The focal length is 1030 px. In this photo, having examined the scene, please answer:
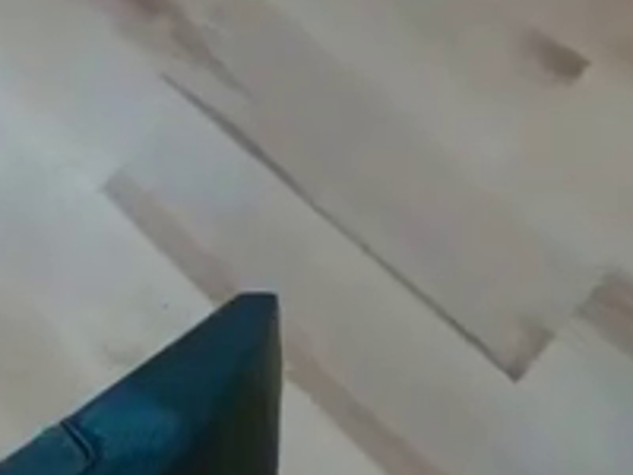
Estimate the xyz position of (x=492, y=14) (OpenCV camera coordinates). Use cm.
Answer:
(5.6, -7.1, 32.1)

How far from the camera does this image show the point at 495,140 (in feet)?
1.02

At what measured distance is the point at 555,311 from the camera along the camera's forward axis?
0.947 feet

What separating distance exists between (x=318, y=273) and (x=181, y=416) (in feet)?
0.80

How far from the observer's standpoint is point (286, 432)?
1.024ft

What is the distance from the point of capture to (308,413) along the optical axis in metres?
0.31

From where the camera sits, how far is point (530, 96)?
1.014 ft

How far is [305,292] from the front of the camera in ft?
1.06

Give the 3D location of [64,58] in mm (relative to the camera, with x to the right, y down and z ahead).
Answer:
(-92, -67, 387)

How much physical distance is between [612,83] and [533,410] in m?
0.10

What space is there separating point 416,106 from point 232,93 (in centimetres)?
6.7

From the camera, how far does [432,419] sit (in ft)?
0.97

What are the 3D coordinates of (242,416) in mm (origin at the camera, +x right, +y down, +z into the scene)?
(-6, 15, 88)

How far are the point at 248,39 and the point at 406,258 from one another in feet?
0.33

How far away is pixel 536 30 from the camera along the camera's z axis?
0.31 meters

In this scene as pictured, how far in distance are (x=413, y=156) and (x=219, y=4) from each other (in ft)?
0.32

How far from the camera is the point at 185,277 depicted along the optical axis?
34.1cm
